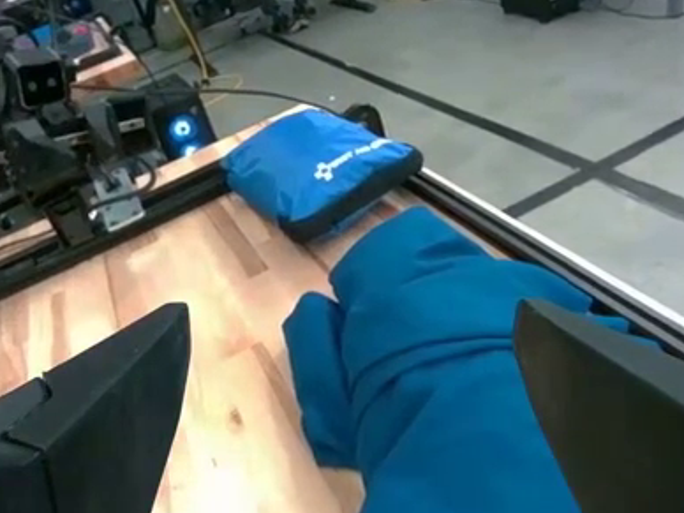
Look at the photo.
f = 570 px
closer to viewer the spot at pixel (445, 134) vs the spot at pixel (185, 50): the spot at pixel (445, 134)
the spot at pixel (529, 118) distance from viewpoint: 255 cm
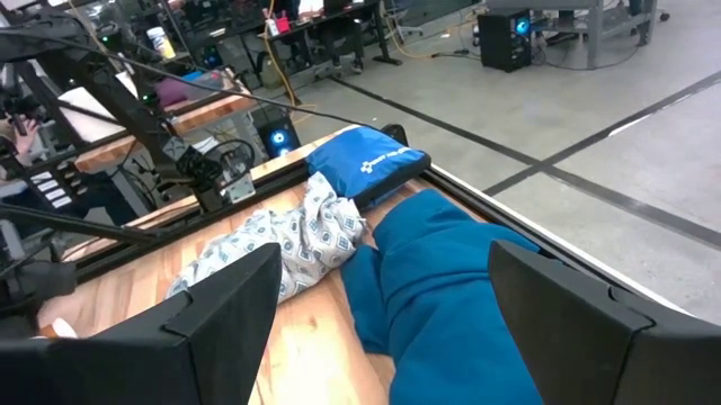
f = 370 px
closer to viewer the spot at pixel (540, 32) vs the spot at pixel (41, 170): the spot at pixel (41, 170)
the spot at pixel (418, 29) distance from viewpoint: 540 cm
